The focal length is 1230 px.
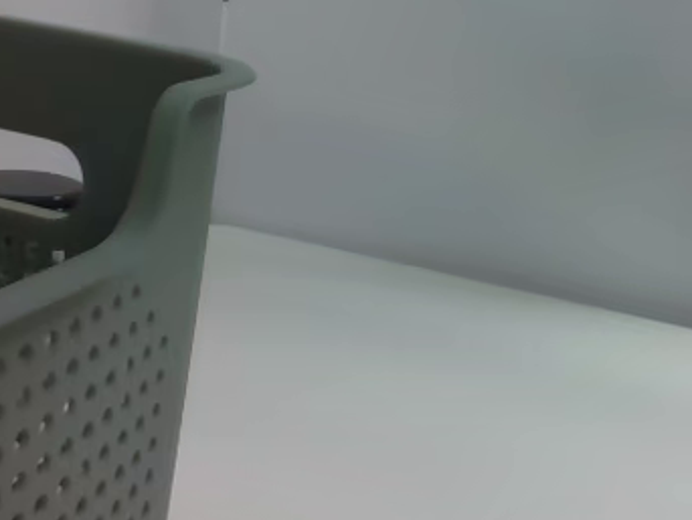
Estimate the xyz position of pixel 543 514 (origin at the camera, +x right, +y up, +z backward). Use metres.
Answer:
(0.083, -0.108, -0.526)

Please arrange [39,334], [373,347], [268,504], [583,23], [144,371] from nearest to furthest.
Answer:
1. [39,334]
2. [144,371]
3. [268,504]
4. [373,347]
5. [583,23]

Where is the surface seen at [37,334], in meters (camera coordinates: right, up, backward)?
(-0.067, -0.016, -0.278)

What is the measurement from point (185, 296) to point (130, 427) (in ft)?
0.131

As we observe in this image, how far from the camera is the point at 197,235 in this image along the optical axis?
13.88 inches

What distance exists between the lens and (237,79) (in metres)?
0.345

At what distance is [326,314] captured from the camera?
73.8 cm

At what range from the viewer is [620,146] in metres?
0.810

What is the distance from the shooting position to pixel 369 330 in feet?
2.360

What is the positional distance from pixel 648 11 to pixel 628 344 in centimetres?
21.9

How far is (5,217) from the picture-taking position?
42.0cm

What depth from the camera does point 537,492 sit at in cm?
54.6

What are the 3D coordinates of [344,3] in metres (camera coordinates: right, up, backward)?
(-0.001, 0.178, -0.845)

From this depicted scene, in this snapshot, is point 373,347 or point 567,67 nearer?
point 373,347

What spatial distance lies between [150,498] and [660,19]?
0.541 metres

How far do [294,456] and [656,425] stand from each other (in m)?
0.196

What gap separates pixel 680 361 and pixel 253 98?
0.354 m

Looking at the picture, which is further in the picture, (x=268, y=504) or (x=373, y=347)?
(x=373, y=347)

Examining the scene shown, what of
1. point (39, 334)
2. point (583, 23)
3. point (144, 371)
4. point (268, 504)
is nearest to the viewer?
point (39, 334)

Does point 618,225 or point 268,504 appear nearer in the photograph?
point 268,504

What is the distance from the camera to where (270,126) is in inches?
34.78

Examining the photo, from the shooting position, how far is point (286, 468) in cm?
54.3

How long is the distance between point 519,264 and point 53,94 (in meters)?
0.498
